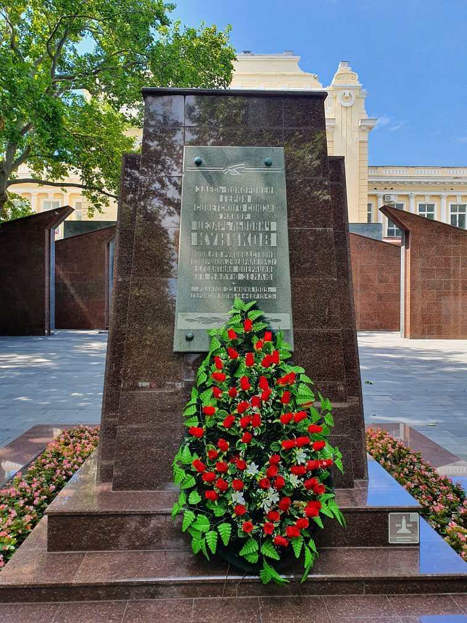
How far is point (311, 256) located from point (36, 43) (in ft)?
58.2

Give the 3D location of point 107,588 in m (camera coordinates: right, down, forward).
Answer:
(-0.67, 1.48, 2.36)

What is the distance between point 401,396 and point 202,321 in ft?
18.7

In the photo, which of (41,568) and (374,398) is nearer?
(41,568)

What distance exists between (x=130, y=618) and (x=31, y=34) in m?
19.1

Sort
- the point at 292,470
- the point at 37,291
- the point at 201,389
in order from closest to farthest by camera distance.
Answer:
the point at 292,470 < the point at 201,389 < the point at 37,291

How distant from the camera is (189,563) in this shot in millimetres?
2520

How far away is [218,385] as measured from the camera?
2.66 metres

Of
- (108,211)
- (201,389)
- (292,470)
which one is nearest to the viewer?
(292,470)

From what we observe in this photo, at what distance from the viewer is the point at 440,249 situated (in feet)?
53.9

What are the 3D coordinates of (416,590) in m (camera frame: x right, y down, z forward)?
(1.01, 1.53, 2.44)

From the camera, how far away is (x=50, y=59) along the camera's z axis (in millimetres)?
16438

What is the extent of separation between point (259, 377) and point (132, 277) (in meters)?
1.27

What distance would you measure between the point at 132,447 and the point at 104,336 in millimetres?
15013

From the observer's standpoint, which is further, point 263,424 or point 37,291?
point 37,291

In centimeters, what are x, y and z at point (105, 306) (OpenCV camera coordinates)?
(-567, -21, 1969)

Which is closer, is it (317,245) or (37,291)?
(317,245)

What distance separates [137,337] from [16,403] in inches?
189

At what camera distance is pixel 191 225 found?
327cm

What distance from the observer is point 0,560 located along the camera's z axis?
2664mm

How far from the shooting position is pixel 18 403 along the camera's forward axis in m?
6.96

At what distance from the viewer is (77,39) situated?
53.1 feet

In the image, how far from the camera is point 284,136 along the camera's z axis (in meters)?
3.44
